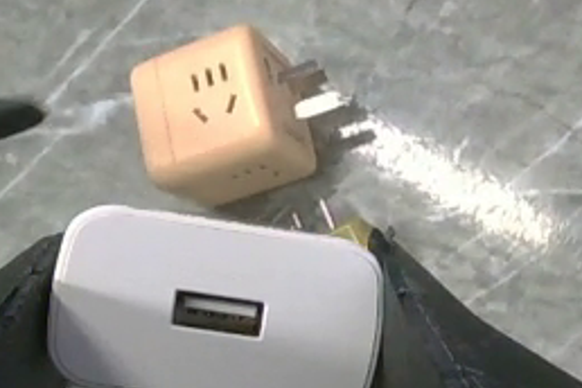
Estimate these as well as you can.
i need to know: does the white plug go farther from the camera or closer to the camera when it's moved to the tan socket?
Farther
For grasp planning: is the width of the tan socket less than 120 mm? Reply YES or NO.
YES
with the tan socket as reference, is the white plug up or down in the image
Down
